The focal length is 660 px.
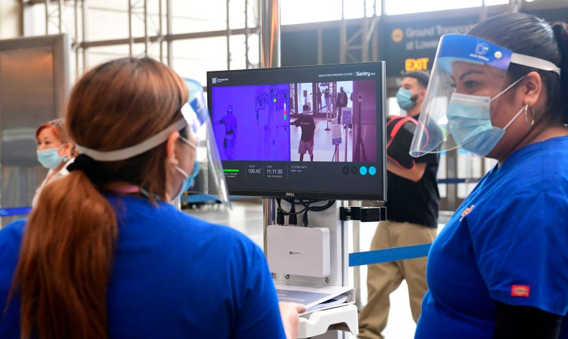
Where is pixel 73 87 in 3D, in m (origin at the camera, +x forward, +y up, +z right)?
(1.18, 0.15, -0.38)

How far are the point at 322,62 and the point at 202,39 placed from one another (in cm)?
318

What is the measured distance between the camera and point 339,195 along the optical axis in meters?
2.13

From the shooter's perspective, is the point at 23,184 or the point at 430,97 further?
the point at 23,184

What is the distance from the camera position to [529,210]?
1296mm

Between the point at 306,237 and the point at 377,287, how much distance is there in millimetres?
1921

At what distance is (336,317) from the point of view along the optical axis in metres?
2.07

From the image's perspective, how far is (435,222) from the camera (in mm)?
3938

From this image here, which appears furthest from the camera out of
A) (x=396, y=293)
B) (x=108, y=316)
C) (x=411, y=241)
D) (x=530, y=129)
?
(x=396, y=293)

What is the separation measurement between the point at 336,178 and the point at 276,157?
9.3 inches

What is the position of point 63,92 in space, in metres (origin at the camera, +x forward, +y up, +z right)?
(5.32, 0.62, -1.78)

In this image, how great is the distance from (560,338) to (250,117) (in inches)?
48.4

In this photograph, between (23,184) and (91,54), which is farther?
(91,54)

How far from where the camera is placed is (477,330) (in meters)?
1.44

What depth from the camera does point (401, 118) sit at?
388 centimetres

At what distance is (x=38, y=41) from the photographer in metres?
5.39

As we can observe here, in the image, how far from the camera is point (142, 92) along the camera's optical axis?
114 centimetres

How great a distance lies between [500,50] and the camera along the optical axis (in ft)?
4.91

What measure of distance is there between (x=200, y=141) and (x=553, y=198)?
0.71 meters

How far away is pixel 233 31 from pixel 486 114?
1025cm

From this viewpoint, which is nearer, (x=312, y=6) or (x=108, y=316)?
(x=108, y=316)

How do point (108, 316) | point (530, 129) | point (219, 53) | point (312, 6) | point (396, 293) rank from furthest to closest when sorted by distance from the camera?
point (219, 53) > point (312, 6) > point (396, 293) > point (530, 129) > point (108, 316)

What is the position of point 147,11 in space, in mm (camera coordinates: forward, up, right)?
(12508, 3001, -2581)
